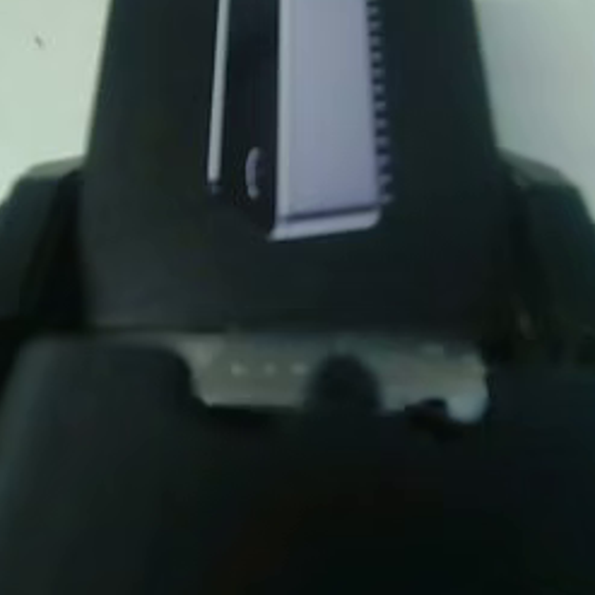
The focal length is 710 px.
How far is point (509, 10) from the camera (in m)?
0.187
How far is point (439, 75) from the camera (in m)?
0.102
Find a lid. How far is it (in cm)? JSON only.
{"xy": [287, 90], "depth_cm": 10.0}
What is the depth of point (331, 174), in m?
0.094
